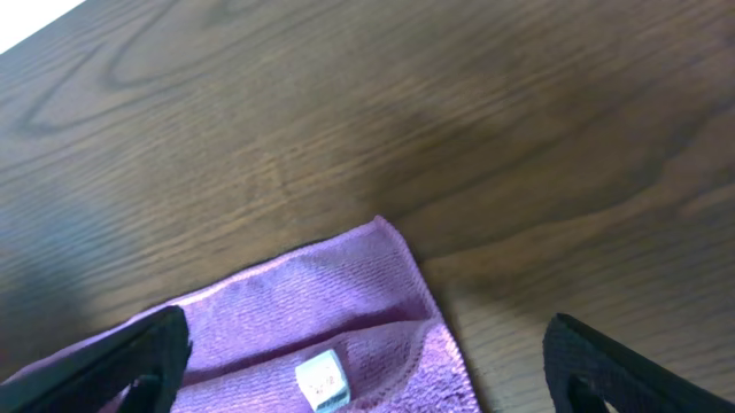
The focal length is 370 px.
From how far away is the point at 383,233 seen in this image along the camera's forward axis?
0.192 metres

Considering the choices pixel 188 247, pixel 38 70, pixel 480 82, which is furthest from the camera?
pixel 38 70

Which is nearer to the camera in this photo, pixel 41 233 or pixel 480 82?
pixel 480 82

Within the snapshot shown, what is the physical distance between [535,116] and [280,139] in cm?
14.4

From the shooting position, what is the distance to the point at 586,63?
0.604 ft

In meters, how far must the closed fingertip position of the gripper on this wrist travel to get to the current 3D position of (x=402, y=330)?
0.081

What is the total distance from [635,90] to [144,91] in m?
0.315

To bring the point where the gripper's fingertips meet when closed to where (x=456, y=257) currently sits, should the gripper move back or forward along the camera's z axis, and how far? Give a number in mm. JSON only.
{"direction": "forward", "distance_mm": 84}

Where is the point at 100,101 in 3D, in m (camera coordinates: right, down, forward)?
(-0.209, -0.082, 0.293)

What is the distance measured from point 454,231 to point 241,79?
0.175 metres

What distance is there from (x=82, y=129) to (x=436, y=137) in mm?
278

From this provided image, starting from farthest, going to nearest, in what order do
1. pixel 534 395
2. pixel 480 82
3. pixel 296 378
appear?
pixel 480 82 → pixel 296 378 → pixel 534 395

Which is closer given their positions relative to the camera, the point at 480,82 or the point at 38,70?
the point at 480,82

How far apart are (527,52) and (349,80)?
10.0 cm

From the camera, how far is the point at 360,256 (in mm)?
192

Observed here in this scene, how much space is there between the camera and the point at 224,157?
239mm

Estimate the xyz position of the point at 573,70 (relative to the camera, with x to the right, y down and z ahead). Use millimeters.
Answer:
(105, -67, 185)

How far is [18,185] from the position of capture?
11.68 inches

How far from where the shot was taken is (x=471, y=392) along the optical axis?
15.7cm

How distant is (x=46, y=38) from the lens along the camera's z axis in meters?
0.342

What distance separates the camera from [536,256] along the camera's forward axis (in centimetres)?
16.8

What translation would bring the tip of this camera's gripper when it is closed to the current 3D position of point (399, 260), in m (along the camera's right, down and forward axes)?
(0.017, -0.007, 0.089)

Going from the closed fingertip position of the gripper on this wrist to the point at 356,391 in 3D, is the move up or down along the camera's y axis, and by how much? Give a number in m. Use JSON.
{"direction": "down", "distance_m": 0.049}

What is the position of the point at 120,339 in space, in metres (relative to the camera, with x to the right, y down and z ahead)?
(-0.048, 0.027, 0.073)

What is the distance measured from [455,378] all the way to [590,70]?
160 mm

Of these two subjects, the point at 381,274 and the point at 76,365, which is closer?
the point at 76,365

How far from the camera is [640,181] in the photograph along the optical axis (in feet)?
0.536
